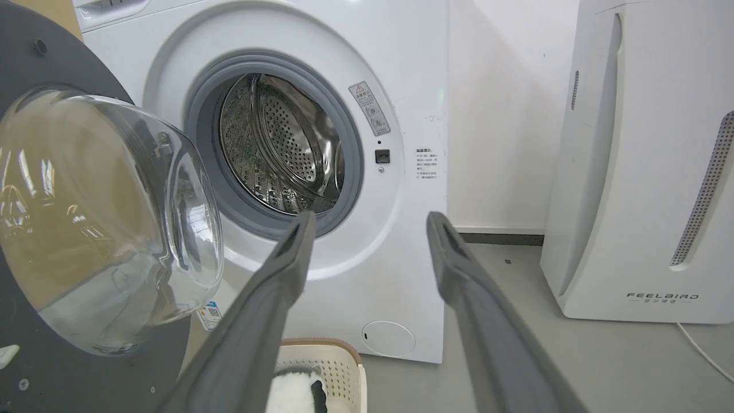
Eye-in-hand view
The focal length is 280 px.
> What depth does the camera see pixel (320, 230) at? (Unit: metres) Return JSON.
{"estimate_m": 0.521}
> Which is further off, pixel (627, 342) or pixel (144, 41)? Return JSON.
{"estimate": "pixel (627, 342)"}
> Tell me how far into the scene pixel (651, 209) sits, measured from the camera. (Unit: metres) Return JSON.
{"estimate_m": 0.500}
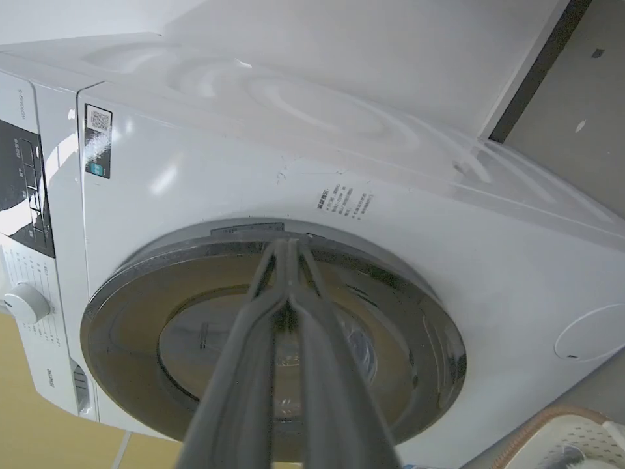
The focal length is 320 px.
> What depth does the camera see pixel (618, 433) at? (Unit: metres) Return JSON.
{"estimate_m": 0.316}
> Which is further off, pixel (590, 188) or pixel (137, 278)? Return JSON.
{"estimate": "pixel (590, 188)"}
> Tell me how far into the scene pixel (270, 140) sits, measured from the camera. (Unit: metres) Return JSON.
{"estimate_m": 0.284}
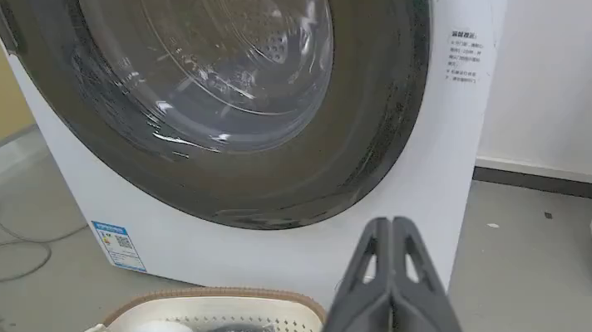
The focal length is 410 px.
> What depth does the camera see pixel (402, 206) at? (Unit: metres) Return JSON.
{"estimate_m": 0.485}
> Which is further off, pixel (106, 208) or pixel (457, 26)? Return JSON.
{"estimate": "pixel (106, 208)"}
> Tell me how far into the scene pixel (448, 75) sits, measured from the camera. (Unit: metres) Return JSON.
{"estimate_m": 0.381}
